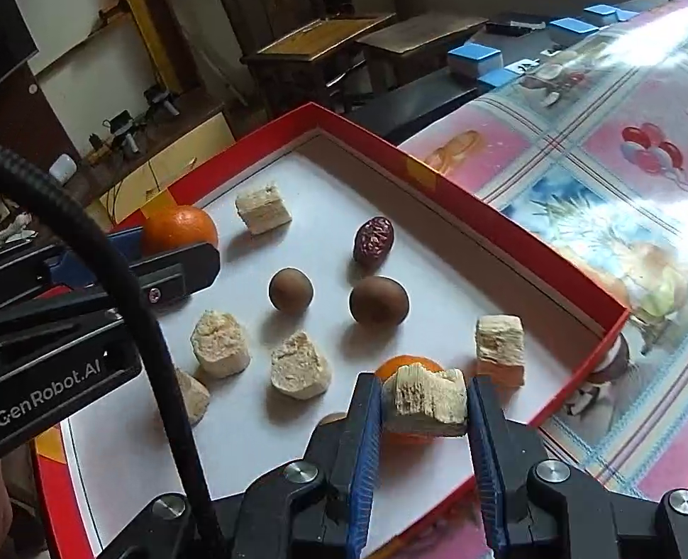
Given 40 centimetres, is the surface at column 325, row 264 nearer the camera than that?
Yes.
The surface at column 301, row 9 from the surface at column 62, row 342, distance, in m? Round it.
1.78
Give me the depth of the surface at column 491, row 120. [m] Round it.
0.27
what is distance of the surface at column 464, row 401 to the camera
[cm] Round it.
11
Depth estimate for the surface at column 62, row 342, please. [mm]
90
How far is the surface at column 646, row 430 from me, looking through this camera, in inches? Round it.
6
